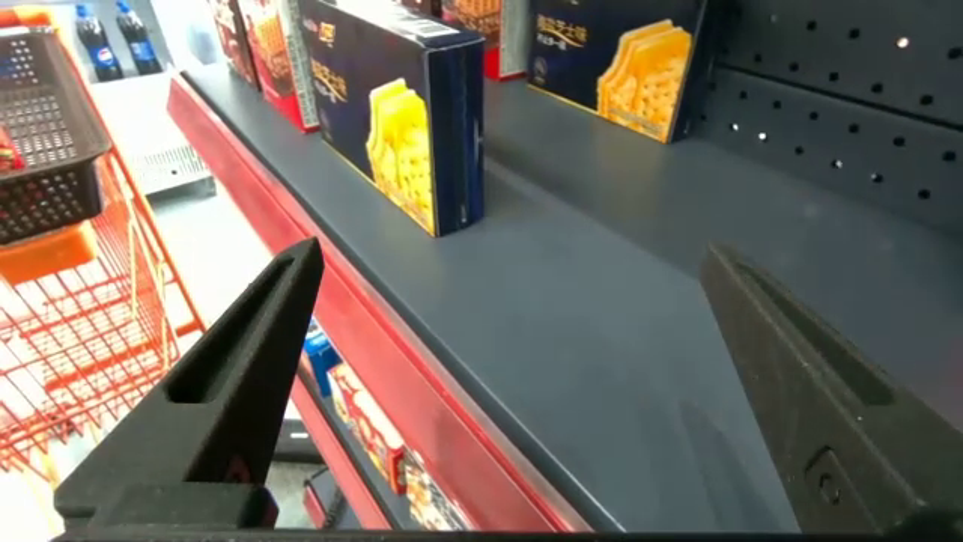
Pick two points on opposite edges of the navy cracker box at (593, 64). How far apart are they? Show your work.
Physical size ≈ 15.9 cm
Edge pixels: (530, 60), (707, 72)
Apparent size = √((707 - 530)² + (72 - 60)²) = 177 px
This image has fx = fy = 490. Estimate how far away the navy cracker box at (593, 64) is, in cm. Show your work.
Distance = focal length × physical size / apparent size = 490 × 15.9 / 177 = 44.0 cm
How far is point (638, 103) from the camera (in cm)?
40.6
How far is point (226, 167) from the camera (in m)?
0.394
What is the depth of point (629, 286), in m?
0.267
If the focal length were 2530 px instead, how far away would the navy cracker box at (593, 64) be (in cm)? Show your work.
Distance = focal length × physical size / apparent size = 2530 × 15.9 / 177 = 227.3 cm
